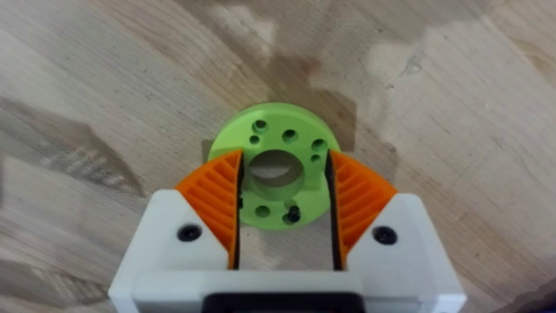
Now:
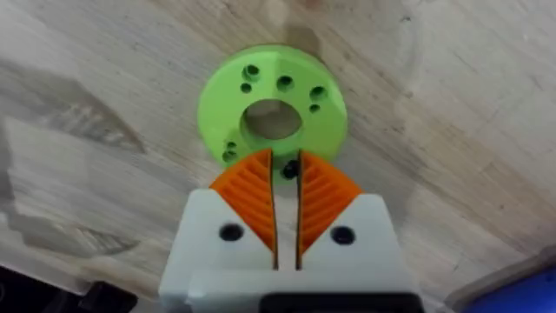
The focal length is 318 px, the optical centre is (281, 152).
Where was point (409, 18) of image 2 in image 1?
[393, 86]
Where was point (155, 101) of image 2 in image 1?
[161, 147]
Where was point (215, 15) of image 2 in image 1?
[227, 74]
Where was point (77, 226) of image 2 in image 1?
[58, 272]
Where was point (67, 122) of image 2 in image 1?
[70, 163]
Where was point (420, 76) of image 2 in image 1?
[403, 134]
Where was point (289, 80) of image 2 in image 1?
[293, 133]
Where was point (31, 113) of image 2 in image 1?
[34, 154]
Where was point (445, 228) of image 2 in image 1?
hidden
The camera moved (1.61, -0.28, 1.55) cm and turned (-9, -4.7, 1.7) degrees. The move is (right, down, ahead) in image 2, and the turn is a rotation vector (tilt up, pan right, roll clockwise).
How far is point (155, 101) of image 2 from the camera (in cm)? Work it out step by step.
Match in image 1: (161, 147)
Lens distortion: small
With the camera's turn undone = (161, 147) rotated by (9, 4.7, -1.7) degrees = (188, 100)
Disparity in x = 188 − 155 = 33 px
Pixels from centre = 188 − 281 = -93 px
Depth = (focal length × move right − pixels from centre × move ahead) ÷ disparity = (318 × 1.61 − (-93) × 1.55) ÷ 33 = (511.98 − (-144.15)) ÷ 33 = 656.13 ÷ 33 = 19.9 cm
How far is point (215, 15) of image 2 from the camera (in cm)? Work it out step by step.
Match in image 1: (227, 74)
Lens distortion: small
With the camera's turn undone = (227, 74) rotated by (9, 4.7, -1.7) degrees = (248, 21)
Disparity in x = 248 − 215 = 33 px
Pixels from centre = 248 − 281 = -33 px
Depth = (focal length × move right − pixels from centre × move ahead) ÷ disparity = (318 × 1.61 − (-33) × 1.55) ÷ 33 = (511.98 − (-51.15)) ÷ 33 = 563.13 ÷ 33 = 17.1 cm
